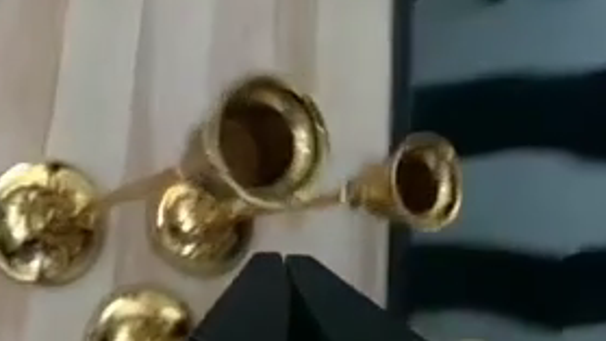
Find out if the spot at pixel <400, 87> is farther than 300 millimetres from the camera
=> yes
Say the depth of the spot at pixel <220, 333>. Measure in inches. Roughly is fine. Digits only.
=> 3
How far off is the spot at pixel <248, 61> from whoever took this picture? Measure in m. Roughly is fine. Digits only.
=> 0.41
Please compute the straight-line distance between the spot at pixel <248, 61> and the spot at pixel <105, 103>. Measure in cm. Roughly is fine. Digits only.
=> 9
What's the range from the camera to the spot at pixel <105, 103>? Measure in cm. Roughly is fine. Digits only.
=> 37
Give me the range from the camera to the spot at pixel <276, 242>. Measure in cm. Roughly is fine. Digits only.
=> 41
